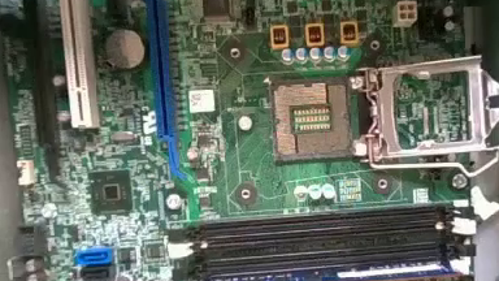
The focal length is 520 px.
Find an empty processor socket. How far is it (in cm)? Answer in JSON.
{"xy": [311, 121], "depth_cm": 27.5}
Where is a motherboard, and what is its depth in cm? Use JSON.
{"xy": [267, 77], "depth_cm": 27.2}
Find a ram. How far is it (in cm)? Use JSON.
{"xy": [330, 273], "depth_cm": 26.9}
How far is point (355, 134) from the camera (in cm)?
27.7
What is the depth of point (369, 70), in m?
0.270
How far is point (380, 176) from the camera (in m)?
0.281
